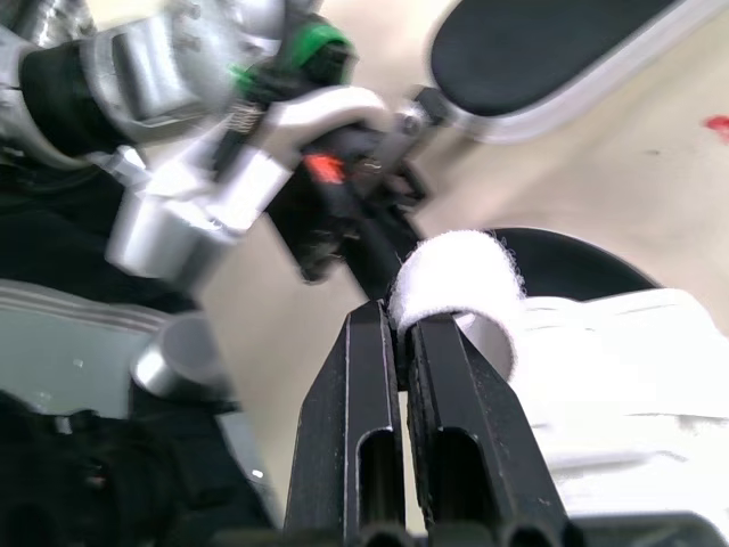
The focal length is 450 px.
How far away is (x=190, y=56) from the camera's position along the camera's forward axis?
0.178 m

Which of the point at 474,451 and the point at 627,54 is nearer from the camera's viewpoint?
the point at 474,451

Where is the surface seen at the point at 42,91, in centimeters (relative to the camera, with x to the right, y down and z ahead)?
(-16.2, -9.2, 22.1)

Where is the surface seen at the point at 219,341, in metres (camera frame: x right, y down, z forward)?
(-0.090, 0.041, 0.275)

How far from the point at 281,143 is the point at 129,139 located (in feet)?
0.399

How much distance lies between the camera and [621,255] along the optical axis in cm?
18.7

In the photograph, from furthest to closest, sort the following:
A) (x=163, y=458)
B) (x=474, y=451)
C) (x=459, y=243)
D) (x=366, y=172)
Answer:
1. (x=163, y=458)
2. (x=366, y=172)
3. (x=459, y=243)
4. (x=474, y=451)

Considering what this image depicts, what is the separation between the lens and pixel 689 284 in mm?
172

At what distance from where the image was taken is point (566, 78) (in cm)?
20.0

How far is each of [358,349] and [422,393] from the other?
0.014m

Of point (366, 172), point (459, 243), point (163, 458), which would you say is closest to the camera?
point (459, 243)

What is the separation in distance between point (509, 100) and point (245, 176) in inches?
5.20

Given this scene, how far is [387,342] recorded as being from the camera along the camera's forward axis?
78 millimetres

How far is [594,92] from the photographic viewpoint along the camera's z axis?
197mm

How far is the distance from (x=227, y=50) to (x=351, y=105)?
5.4 centimetres

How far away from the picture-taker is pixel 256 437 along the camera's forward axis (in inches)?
9.82

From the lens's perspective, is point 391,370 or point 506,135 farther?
point 506,135

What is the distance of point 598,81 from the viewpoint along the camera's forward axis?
0.197 m

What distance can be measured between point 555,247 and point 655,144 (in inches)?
2.41

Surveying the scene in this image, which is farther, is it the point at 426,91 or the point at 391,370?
the point at 426,91

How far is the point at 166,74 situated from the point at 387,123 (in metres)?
0.100

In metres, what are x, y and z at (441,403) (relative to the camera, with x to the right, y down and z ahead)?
(0.011, 0.019, 0.065)

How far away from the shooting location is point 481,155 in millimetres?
227
